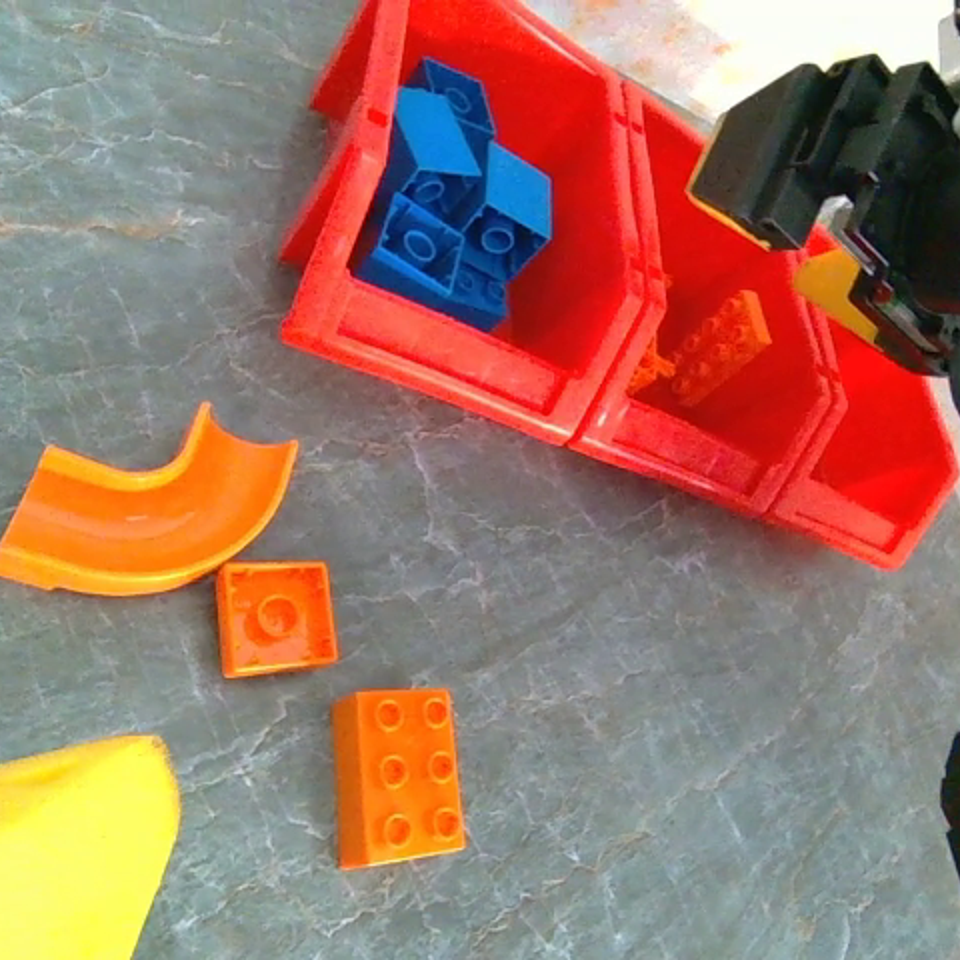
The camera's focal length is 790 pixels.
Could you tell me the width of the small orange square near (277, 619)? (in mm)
Maybe 33 millimetres.
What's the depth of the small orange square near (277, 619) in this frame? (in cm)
It's about 23.6 centimetres away.
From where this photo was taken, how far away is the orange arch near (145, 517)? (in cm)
Depth: 22.1 centimetres.
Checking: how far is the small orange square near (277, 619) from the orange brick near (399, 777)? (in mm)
Roughly 59 millimetres in a straight line.
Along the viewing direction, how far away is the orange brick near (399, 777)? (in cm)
22.7 centimetres from the camera.
